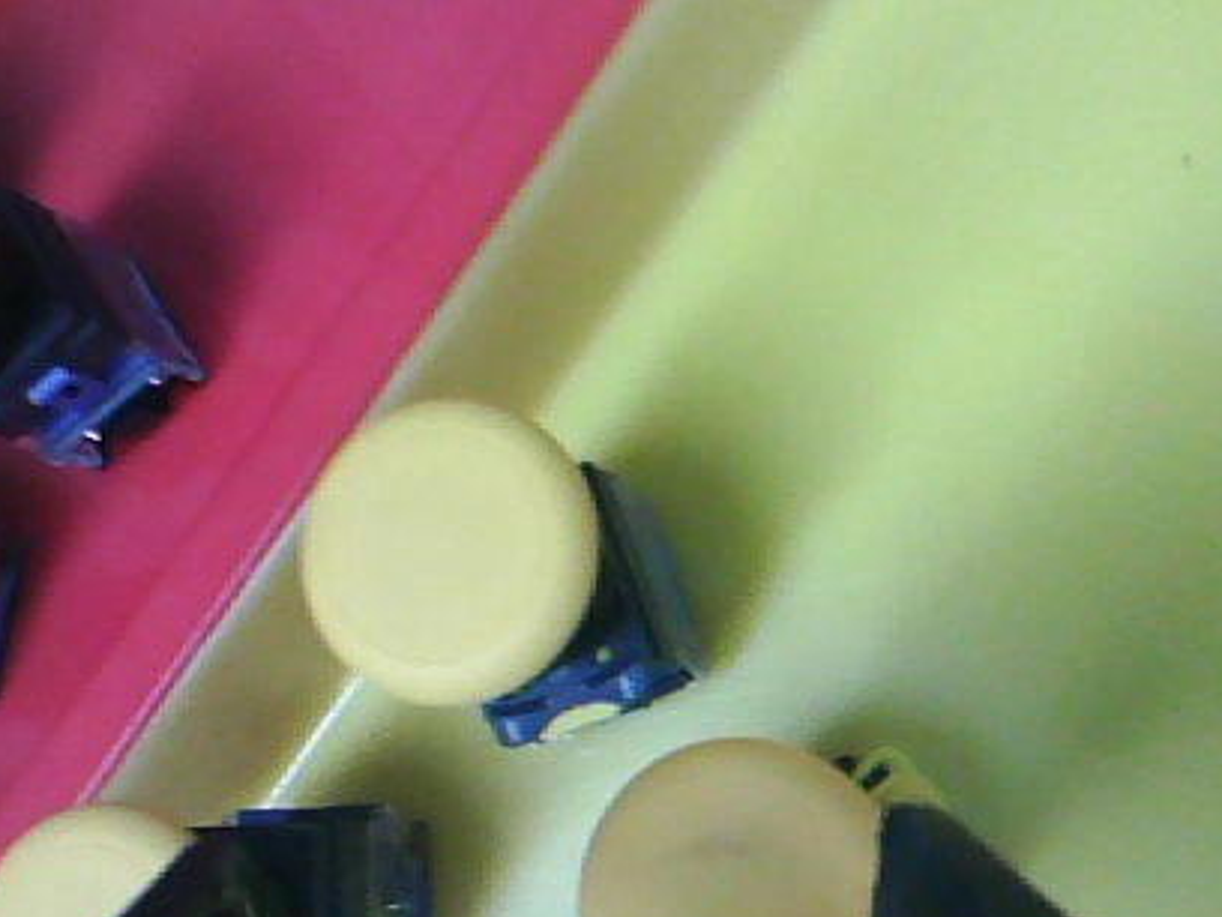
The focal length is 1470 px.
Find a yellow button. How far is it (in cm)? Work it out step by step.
Location: (447, 564)
Edges: (383, 685), (517, 417)
Size in pixels = √((517 - 383)² + (685 - 417)²) = 300 px
Physical size ≈ 3.7 cm
Distance from the camera = focal length × physical size / size in pixels = 1470 × 3.7 / 300 = 18.1 cm
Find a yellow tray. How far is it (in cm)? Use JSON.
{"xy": [1013, 259], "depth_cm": 24.3}
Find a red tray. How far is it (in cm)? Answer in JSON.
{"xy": [289, 76], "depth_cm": 28.9}
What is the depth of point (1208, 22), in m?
0.24
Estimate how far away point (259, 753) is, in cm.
26.3
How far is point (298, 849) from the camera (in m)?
0.22
